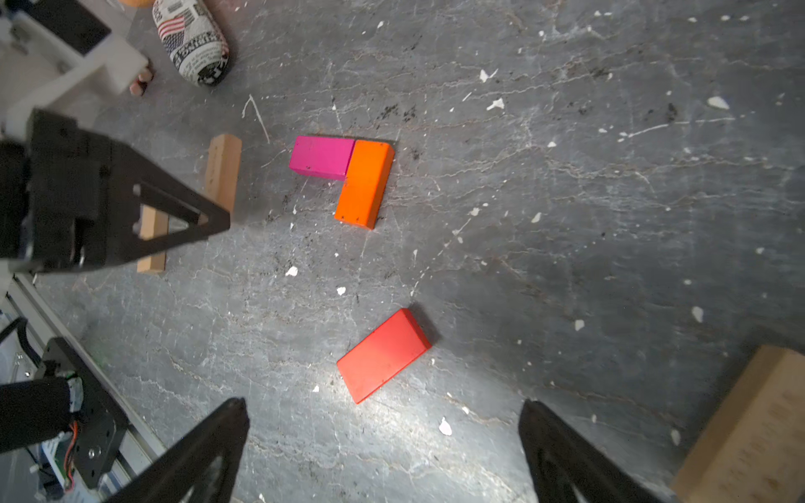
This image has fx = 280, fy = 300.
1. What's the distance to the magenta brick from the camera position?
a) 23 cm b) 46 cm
a
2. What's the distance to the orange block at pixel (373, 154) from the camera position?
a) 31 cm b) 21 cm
b
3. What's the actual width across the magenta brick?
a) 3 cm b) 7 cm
a
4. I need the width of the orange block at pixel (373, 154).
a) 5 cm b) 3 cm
b
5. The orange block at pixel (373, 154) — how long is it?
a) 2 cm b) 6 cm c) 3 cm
b
